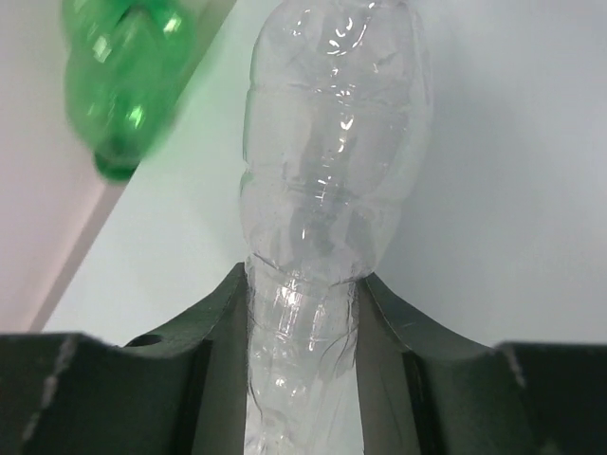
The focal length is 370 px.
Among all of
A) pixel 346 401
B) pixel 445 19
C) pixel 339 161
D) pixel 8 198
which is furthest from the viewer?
pixel 8 198

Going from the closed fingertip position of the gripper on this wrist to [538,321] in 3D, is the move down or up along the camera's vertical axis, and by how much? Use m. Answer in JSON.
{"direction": "down", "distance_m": 0.020}

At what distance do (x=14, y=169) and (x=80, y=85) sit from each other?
0.361 feet

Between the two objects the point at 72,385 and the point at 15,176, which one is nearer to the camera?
the point at 72,385

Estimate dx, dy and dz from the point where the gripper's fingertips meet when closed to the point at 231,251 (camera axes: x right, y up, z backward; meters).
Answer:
(-0.046, 0.003, -0.081)

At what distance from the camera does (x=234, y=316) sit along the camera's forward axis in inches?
3.83

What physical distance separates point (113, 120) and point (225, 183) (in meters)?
0.07

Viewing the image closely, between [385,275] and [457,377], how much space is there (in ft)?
0.44

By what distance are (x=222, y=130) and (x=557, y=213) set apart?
0.18 m

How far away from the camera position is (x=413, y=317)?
0.300ft

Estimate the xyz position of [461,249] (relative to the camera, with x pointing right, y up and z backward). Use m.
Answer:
(0.067, -0.009, -0.160)

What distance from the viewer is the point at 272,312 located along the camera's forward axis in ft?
0.44

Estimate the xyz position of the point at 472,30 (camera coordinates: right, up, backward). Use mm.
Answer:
(68, 83, -152)

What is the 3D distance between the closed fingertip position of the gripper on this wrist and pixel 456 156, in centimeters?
8.2

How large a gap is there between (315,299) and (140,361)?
0.09 meters

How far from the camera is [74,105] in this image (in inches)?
8.20

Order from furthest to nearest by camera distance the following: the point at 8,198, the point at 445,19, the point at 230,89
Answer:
the point at 8,198, the point at 230,89, the point at 445,19

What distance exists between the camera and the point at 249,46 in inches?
8.33

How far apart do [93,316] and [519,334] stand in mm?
324

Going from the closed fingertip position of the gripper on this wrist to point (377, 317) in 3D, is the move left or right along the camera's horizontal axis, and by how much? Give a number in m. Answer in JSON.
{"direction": "right", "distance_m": 0.018}

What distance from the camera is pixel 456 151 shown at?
0.521 ft

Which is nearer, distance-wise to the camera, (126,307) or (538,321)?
(538,321)

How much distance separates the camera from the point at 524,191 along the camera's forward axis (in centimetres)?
14.6

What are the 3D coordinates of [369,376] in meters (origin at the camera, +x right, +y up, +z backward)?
(0.017, -0.040, -0.101)

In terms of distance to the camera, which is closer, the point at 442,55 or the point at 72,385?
the point at 72,385

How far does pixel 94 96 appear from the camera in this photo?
0.645 ft

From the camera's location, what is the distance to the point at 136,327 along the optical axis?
0.29 metres
